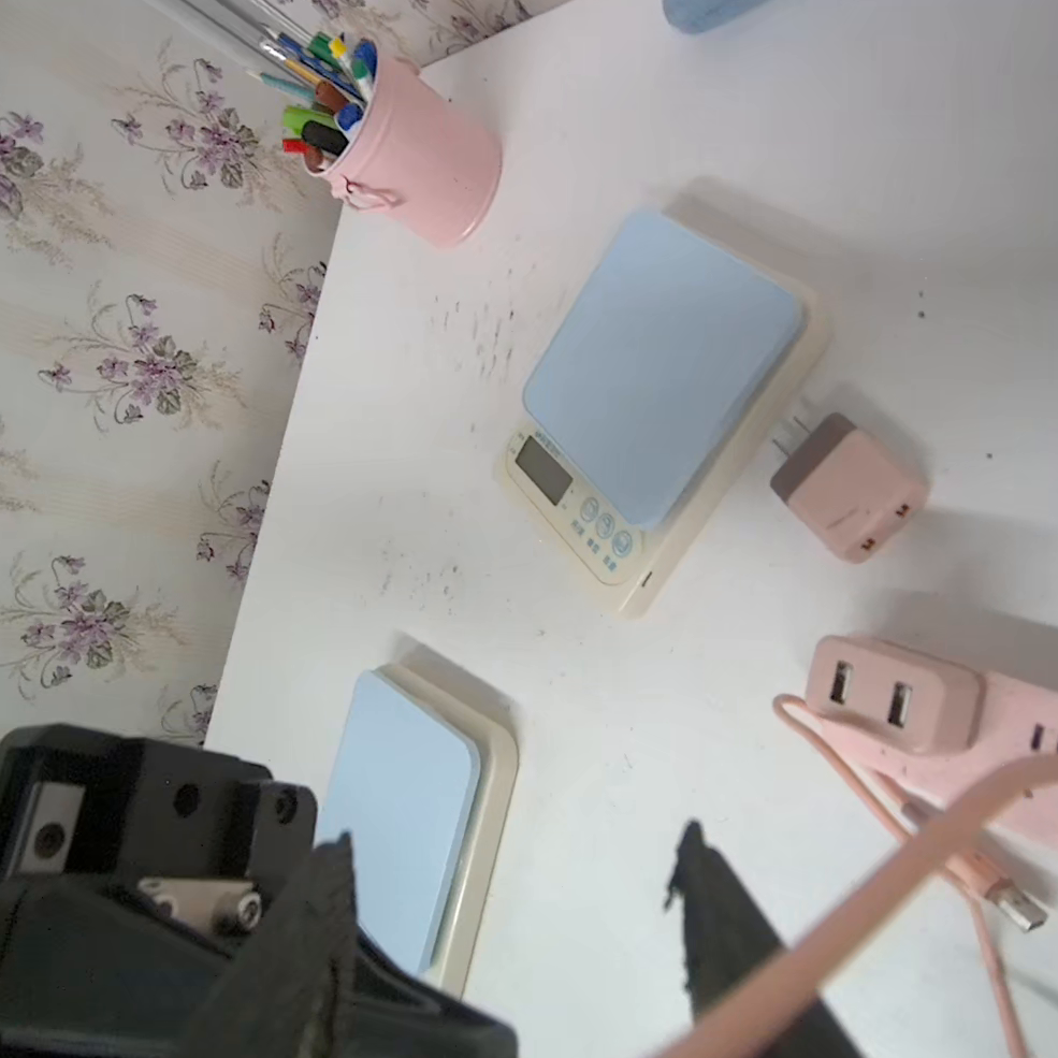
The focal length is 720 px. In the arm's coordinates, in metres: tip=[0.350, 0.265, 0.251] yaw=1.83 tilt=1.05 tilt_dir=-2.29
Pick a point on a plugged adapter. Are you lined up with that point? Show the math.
Plugged adapter: at (896, 709)
Where the gripper would land if lowered vertically: (984, 804)
Offset right in the image ≈ -0.002 m
Offset up in the image ≈ 0.028 m
Image right, in the arm's axes = (cos(yaw), sin(yaw)) = (cos(1.83), sin(1.83)) = (-0.256, 0.967)
Image up, in the arm's axes = (-sin(yaw), cos(yaw)) = (-0.967, -0.256)
Move = offset right * image right + offset up * image up = -0.002 * (-0.256, 0.967) + 0.028 * (-0.967, -0.256) = (-0.027, -0.009) m
Goal = tip + move = (0.350, 0.265) + (-0.027, -0.009) = (0.323, 0.256) m
Length of the move = sqrt((-0.027)^2 + (-0.009)^2) = 0.028 m
Lined up (within 0.02 m)? 0.028 >= 0.02, so no
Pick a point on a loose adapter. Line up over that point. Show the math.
Loose adapter: at (850, 494)
Where the gripper would land if lowered vertically: (984, 804)
Offset right in the image ≈ -0.021 m
Offset up in the image ≈ 0.108 m
Image right, in the arm's axes = (cos(yaw), sin(yaw)) = (cos(1.83), sin(1.83)) = (-0.256, 0.967)
Image up, in the arm's axes = (-sin(yaw), cos(yaw)) = (-0.967, -0.256)
Move = offset right * image right + offset up * image up = -0.021 * (-0.256, 0.967) + 0.108 * (-0.967, -0.256) = (-0.099, -0.048) m
Goal = tip + move = (0.350, 0.265) + (-0.099, -0.048) = (0.251, 0.217) m
Length of the move = sqrt((-0.099)^2 + (-0.048)^2) = 0.110 m
Lined up already (within 0.02 m)? 0.110 >= 0.02, so no
